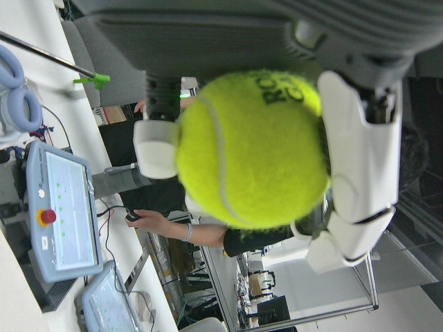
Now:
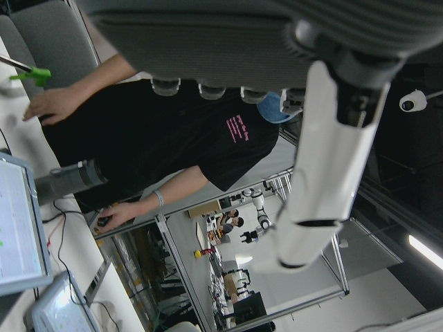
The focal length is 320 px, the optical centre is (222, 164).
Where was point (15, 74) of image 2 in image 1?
[78, 78]
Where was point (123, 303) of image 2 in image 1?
[158, 294]
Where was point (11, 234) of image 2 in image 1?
[72, 226]
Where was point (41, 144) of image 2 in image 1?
[97, 142]
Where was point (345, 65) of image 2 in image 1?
on the gripper
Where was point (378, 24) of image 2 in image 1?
on the gripper
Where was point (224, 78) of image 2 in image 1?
on the gripper
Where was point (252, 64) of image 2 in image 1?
on the gripper
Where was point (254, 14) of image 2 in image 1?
on the gripper
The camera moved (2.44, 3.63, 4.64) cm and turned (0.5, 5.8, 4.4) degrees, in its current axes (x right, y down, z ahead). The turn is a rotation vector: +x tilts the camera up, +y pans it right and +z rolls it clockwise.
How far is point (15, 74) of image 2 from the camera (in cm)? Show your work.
In image 1: (78, 78)
Lens distortion: small
Corrected for the turn = (78, 78) rotated by (-0.5, -5.8, -4.4) degrees = (31, 90)
Disparity in x = 31 - 15 = 16 px
Pixels from centre = 31 - 222 = -191 px
Depth = (focal length * move right - pixels from centre * move ahead) / disparity = (320 * 2.44 - (-191) * 4.64) / 16 = (780.8 - (-886.24)) / 16 = 1667.04 / 16 = 104.2 cm
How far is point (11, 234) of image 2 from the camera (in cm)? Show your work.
In image 1: (72, 226)
Lens distortion: small
Corrected for the turn = (72, 226) rotated by (-0.5, -5.8, -4.4) degrees = (36, 246)
Disparity in x = 36 - 11 = 25 px
Pixels from centre = 36 - 222 = -186 px
Depth = (focal length * move right - pixels from centre * move ahead) / disparity = (320 * 2.44 - (-186) * 4.64) / 25 = (780.8 - (-863.04)) / 25 = 1643.84 / 25 = 65.8 cm
